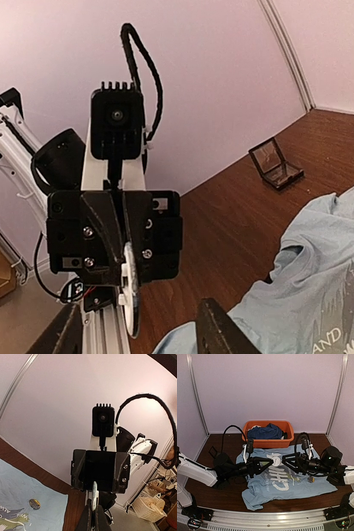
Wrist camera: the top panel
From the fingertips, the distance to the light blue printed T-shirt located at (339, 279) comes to 34.6 centimetres.
